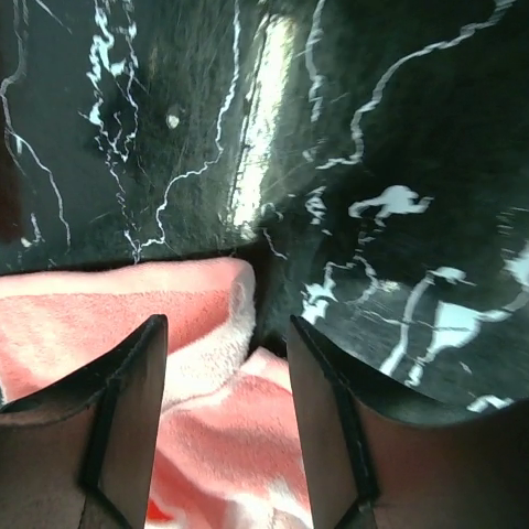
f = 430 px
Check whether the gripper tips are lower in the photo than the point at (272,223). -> yes
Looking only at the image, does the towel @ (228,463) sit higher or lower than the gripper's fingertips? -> lower
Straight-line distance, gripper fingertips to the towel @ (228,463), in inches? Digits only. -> 3.5
